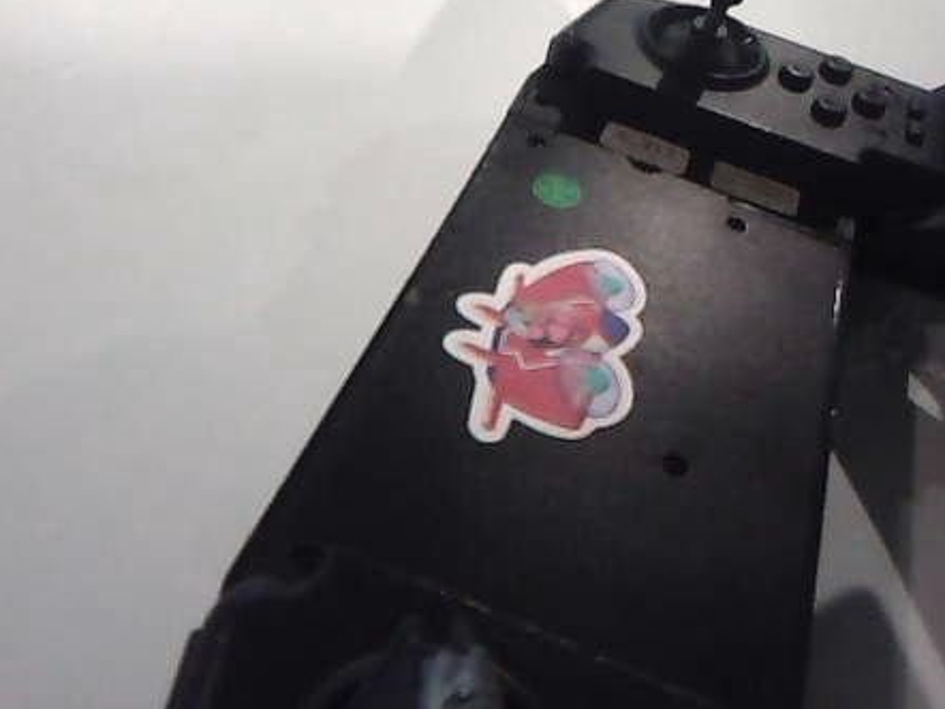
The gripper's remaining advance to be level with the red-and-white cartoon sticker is 8 cm.
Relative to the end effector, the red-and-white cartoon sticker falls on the right.
